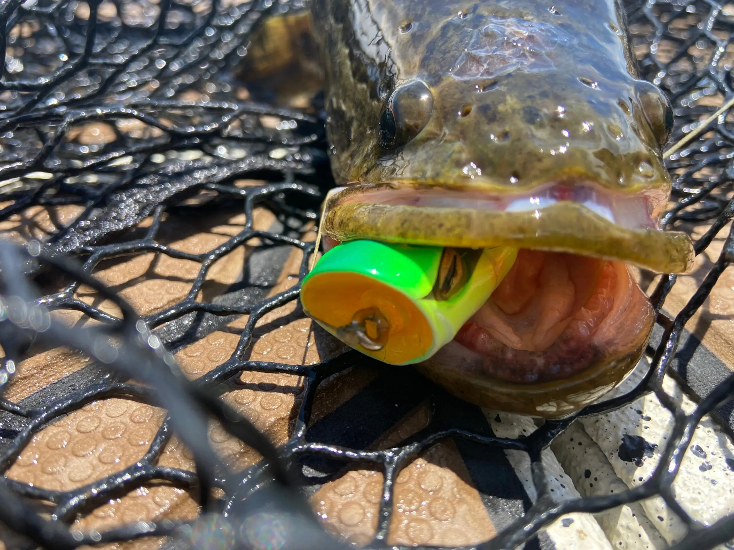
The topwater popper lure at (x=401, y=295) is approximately 2.0 cm in width.
